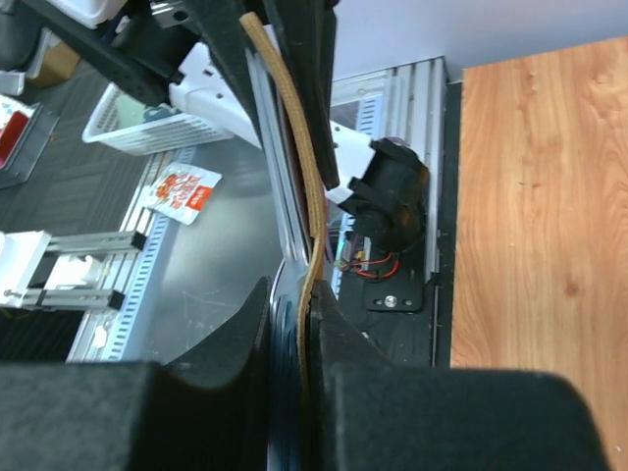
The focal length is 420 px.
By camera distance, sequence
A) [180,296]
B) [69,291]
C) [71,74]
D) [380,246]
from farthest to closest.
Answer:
[71,74], [69,291], [180,296], [380,246]

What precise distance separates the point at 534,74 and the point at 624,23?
12.1cm

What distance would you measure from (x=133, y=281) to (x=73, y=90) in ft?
11.071

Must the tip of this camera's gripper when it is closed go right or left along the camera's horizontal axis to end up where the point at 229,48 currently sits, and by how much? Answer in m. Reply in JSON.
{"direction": "left", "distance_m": 0.021}

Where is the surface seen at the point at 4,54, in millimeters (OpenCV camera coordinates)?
(-306, -179, 413)

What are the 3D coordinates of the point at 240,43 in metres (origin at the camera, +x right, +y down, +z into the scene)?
(-0.022, -0.059, 0.128)

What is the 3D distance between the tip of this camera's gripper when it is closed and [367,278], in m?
0.378

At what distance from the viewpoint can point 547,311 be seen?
0.421 metres

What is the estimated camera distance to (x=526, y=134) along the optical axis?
0.524m

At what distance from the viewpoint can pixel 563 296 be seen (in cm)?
42.1

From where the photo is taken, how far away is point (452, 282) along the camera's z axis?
483mm

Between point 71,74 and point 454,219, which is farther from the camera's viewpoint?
point 71,74

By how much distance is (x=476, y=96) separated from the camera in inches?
23.04

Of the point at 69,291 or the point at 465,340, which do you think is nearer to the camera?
the point at 465,340

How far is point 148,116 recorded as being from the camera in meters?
0.732

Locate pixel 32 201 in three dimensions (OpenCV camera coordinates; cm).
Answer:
(-186.9, -22.6, 278.8)

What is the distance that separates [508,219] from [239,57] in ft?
1.419

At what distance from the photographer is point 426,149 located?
580 millimetres

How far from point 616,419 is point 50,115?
3.795 meters

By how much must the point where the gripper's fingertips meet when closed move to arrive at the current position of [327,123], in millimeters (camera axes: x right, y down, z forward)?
(10, -57, -3)

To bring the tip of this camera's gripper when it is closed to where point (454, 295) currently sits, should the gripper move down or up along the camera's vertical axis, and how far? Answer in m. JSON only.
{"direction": "down", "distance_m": 0.048}

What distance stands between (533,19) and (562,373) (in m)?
0.460

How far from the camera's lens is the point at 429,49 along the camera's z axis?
0.642 metres

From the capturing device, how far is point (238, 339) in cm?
9.0

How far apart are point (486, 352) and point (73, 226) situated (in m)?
2.535

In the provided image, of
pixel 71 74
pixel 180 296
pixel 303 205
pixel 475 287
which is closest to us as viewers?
pixel 303 205

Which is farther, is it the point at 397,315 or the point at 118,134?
the point at 118,134
